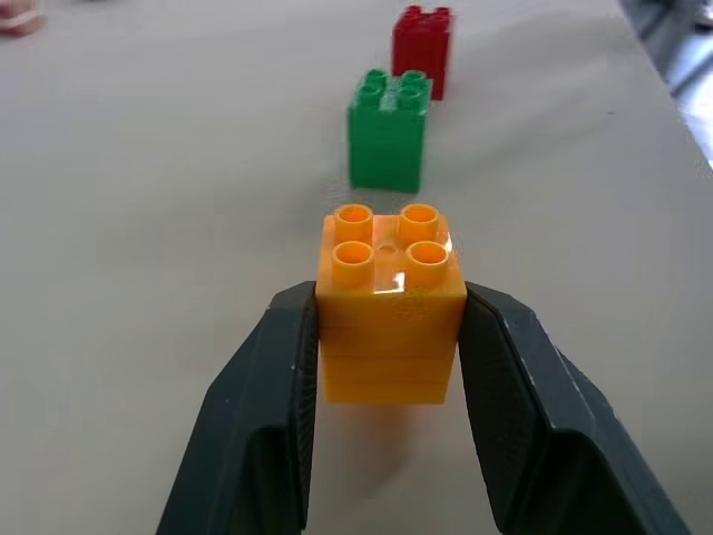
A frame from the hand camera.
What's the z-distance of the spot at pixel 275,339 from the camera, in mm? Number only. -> 73
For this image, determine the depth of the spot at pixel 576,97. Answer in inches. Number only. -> 10.1
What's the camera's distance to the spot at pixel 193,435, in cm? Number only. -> 6.1
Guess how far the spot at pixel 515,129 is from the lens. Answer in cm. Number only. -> 23.5
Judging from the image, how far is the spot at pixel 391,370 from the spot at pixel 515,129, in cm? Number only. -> 18.0
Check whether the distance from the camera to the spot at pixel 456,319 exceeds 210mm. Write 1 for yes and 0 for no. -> 0
